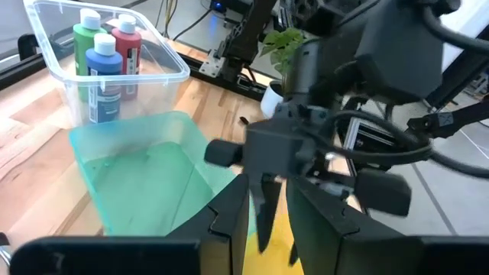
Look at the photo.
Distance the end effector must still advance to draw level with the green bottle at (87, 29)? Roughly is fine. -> 344 mm
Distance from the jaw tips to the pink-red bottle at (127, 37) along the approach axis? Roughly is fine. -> 378 mm
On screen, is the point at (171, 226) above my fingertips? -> no
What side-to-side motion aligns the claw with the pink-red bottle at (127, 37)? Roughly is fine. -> 224 mm left
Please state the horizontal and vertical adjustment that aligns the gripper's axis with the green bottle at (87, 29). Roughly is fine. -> 274 mm left and 89 mm up
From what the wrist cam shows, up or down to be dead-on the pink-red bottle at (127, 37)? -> up
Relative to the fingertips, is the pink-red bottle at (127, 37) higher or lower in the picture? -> higher
